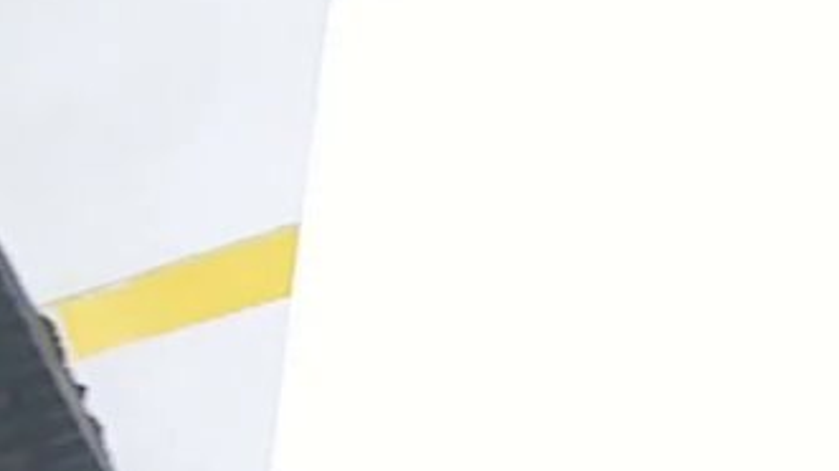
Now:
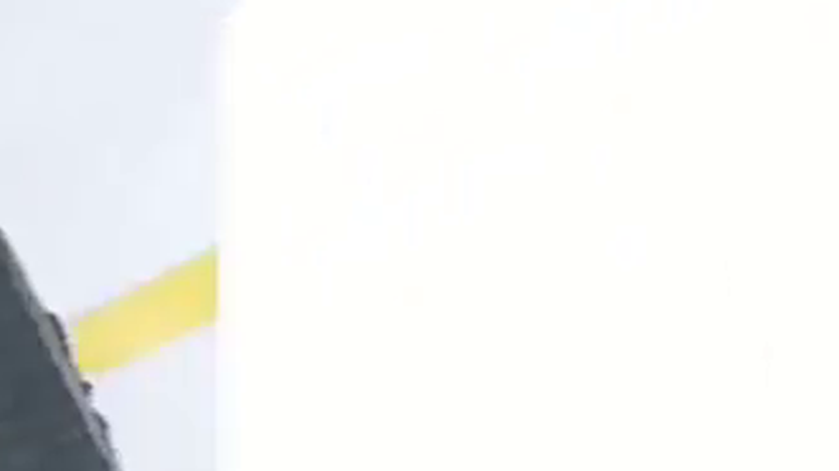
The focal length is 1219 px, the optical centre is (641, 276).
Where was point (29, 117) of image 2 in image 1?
[60, 94]
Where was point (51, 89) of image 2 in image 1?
[88, 70]
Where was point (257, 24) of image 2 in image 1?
out of view
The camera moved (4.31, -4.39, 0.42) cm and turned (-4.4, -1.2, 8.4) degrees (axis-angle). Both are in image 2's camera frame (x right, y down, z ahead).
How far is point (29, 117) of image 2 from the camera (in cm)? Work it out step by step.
Same point in image 1: (60, 94)
Lens distortion: too large to triangulate
Depth by eye ~ 178.7 cm
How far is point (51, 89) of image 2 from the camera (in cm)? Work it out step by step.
Same point in image 1: (88, 70)
Lens distortion: too large to triangulate
Depth by eye ~ 177.5 cm
